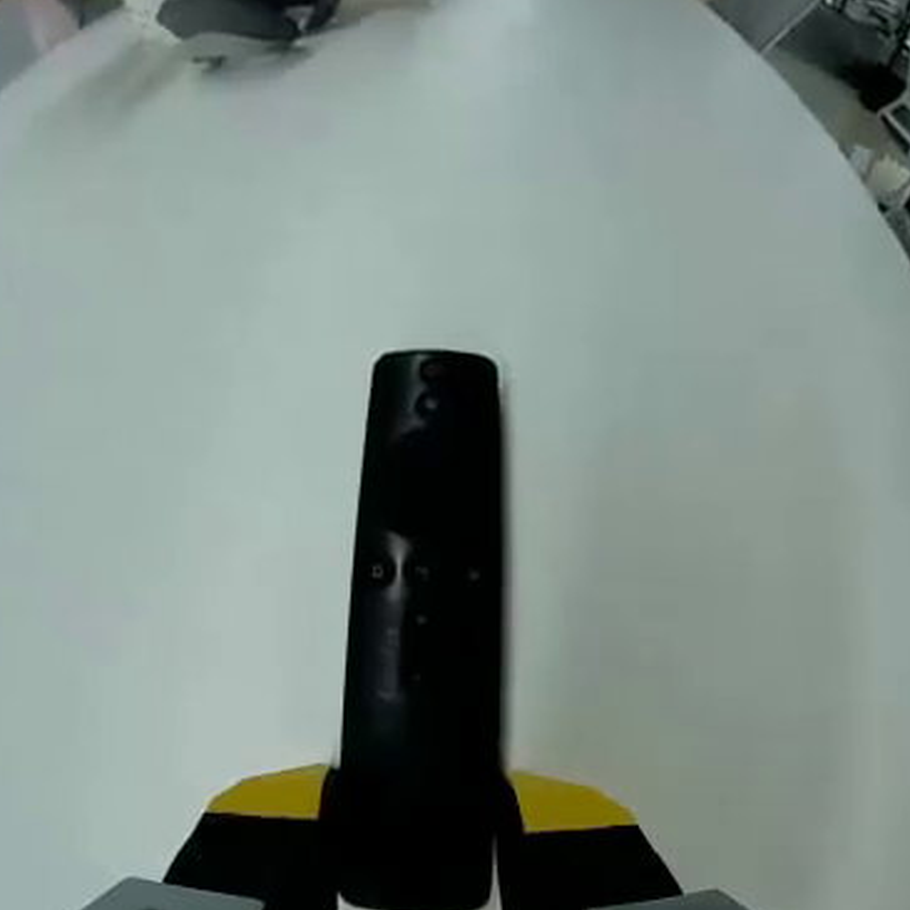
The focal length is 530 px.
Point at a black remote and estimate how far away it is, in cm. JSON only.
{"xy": [418, 776], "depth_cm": 10.5}
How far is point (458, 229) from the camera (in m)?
0.194
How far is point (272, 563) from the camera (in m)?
0.148
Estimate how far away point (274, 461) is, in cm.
15.9
